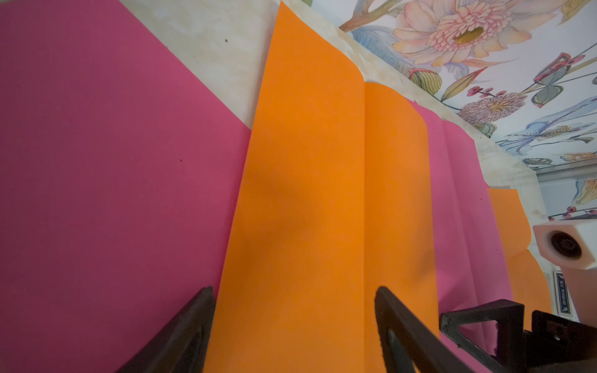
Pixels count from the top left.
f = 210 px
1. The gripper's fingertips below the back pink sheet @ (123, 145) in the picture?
Yes.
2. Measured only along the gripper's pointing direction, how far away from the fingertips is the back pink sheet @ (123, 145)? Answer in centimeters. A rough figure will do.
Approximately 3 cm.
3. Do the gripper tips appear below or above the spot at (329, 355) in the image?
Above.
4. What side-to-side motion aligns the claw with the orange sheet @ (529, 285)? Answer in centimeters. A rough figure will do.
Right: 37 cm.
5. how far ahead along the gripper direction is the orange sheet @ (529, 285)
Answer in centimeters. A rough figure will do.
Approximately 16 cm.
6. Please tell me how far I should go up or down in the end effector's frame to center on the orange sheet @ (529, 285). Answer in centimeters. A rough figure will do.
Down: 20 cm.
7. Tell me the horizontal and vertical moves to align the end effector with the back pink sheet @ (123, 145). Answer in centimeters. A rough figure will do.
Left: 8 cm / up: 6 cm.
